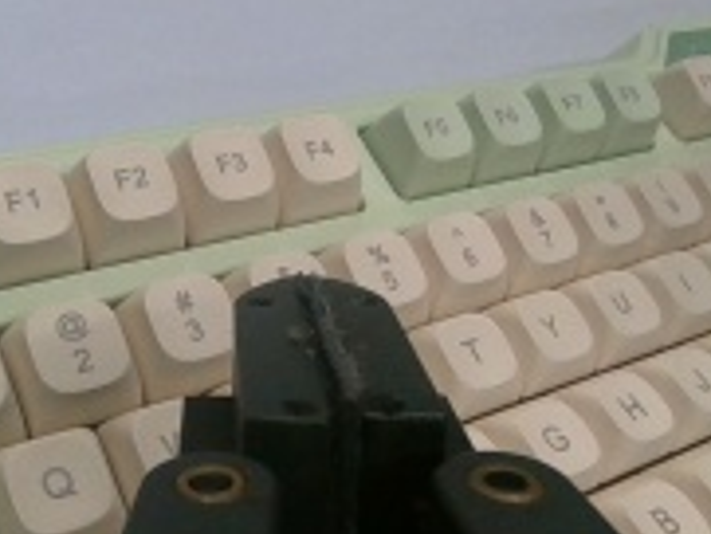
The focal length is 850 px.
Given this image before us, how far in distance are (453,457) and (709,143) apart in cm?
17.0

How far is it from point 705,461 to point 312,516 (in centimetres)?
10.2

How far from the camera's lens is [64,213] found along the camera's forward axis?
13.1 cm

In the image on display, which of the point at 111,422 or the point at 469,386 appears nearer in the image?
the point at 111,422

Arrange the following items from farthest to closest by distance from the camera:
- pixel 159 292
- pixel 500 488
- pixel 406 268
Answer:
1. pixel 406 268
2. pixel 159 292
3. pixel 500 488

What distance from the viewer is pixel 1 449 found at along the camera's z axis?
0.11m

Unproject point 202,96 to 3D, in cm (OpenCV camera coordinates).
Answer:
(-4.0, -4.4, 22.0)

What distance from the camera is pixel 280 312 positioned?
3.74 inches

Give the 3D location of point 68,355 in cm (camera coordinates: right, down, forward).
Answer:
(-4.1, 1.3, 11.8)

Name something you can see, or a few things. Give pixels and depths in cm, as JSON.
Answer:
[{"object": "keyboard", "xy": [33, 198], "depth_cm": 12.9}]

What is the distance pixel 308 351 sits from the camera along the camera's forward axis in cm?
8.8

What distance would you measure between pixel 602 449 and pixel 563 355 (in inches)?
0.71

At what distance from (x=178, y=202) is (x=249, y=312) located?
5.4 centimetres

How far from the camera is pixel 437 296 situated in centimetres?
15.8

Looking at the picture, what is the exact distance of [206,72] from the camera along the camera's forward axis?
226mm

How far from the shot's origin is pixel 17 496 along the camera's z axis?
0.10m

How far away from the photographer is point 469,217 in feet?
0.54

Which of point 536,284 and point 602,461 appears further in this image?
point 536,284
